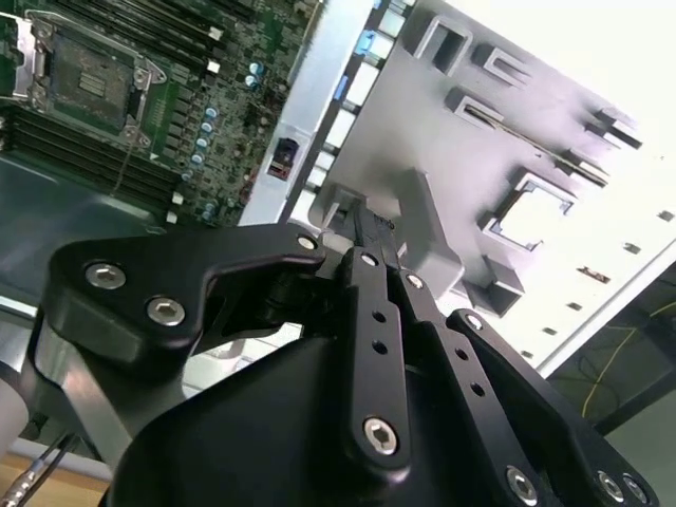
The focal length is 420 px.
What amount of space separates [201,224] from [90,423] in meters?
0.328

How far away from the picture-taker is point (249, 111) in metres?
0.327

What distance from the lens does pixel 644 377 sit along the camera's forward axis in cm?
161.6

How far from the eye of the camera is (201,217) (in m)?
0.379

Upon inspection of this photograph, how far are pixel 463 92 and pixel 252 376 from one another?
0.299 meters

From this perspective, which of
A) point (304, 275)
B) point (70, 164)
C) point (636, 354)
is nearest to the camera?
point (304, 275)

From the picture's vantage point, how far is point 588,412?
173.7cm

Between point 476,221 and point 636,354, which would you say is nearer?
point 476,221

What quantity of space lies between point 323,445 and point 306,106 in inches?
5.67

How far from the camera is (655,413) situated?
1.655 m

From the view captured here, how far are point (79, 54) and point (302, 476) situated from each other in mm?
357

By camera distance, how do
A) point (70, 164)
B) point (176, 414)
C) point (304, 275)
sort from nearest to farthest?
point (176, 414), point (304, 275), point (70, 164)

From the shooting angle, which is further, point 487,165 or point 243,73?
point 487,165

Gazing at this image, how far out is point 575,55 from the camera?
1.022ft

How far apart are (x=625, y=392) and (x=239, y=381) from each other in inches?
81.22

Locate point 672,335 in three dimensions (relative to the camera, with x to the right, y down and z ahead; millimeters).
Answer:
(1167, 295, 1437)

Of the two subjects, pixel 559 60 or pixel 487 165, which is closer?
pixel 559 60

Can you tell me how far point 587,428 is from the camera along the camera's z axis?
92 mm

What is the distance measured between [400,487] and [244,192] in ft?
1.066

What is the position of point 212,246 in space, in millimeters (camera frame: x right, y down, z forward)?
(-28, -1, 96)

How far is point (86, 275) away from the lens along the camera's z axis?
72 mm

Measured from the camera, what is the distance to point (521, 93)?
324 mm

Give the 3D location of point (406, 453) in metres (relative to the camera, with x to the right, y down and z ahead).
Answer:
(0.011, 0.031, 0.064)
